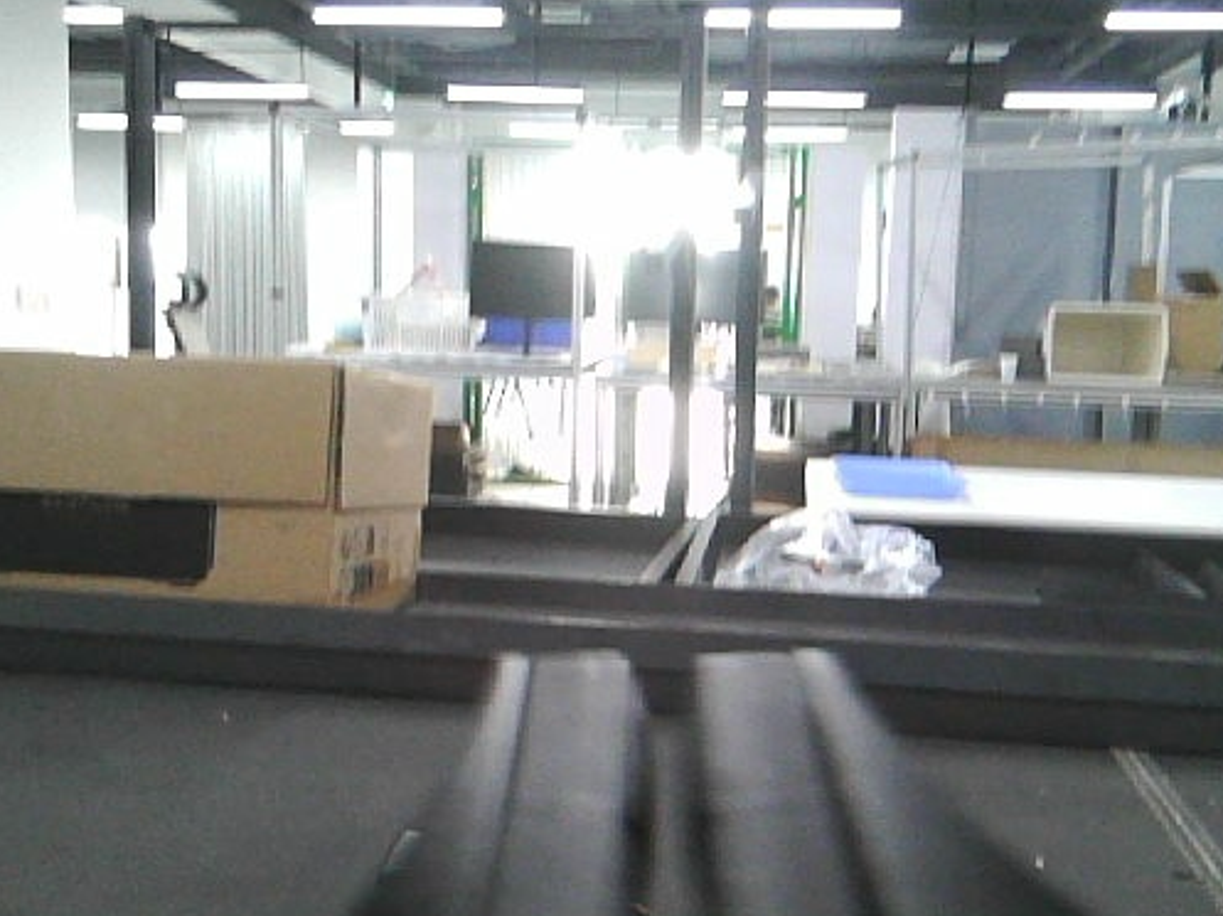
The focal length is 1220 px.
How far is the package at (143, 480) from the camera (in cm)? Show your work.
True size ≈ 21.8 cm
Edges: (139, 591), (148, 358)
Size in pixels = √((148 − 139)² + (591 − 358)²) = 233 px
Distance = focal length × true size / size in pixels = 1220 × 21.8 / 233 = 114.1 cm
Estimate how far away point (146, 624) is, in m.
1.118
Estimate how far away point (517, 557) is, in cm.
194.3
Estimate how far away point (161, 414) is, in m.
1.120
